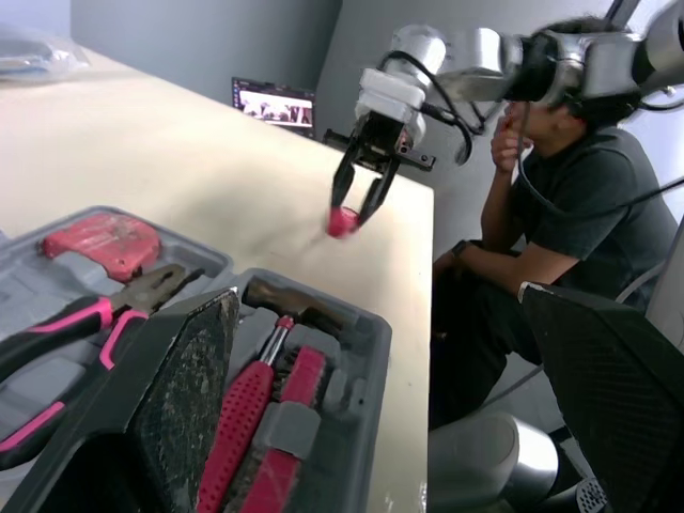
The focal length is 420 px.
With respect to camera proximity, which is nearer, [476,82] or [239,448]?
[239,448]

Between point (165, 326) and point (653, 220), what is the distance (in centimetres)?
95.3

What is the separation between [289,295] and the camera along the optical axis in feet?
0.97

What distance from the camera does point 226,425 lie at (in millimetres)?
197

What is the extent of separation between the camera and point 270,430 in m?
0.20

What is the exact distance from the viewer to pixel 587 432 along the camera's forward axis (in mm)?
78

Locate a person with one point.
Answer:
(554, 218)

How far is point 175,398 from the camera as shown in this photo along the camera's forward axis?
0.07 meters

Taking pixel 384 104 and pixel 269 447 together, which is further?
pixel 384 104

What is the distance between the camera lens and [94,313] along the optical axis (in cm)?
22.1

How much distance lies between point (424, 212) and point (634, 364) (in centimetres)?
57.0

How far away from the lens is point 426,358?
0.33 metres

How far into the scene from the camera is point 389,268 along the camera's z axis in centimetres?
43.2

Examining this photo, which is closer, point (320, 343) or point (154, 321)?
point (154, 321)

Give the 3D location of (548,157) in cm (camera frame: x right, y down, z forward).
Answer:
(42.7, -21.7, 87.6)

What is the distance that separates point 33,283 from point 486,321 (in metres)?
0.82

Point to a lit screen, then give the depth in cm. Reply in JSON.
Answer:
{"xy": [275, 107], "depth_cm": 106.3}

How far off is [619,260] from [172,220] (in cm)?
84.4

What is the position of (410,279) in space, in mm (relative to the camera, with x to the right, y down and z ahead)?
(66, 19, 429)
